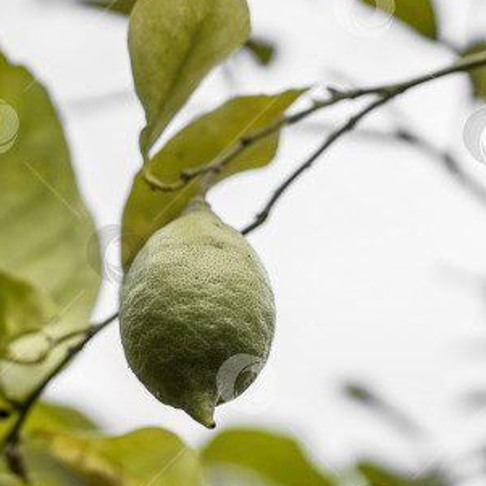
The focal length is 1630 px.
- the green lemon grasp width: 4.4 cm
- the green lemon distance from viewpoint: 45.6 cm
